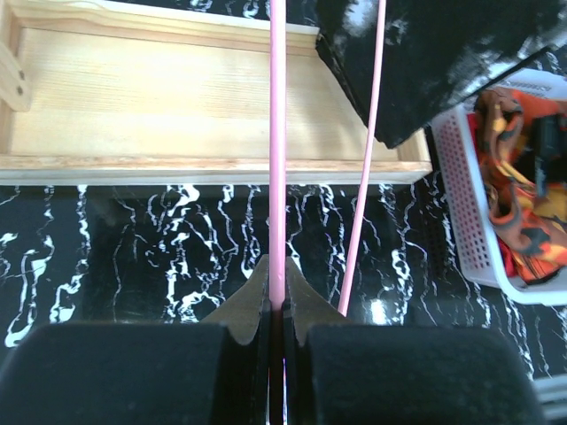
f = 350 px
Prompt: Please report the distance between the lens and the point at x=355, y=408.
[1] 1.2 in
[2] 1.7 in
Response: [1]

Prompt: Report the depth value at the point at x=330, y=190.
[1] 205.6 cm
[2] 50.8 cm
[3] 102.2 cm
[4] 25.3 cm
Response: [2]

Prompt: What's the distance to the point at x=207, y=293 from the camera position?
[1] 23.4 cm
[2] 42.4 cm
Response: [2]

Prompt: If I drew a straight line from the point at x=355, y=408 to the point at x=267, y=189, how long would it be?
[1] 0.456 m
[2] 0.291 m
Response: [1]

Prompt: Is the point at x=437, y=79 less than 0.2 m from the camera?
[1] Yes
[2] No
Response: [2]

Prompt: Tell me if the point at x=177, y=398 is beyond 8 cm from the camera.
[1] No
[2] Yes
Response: [1]

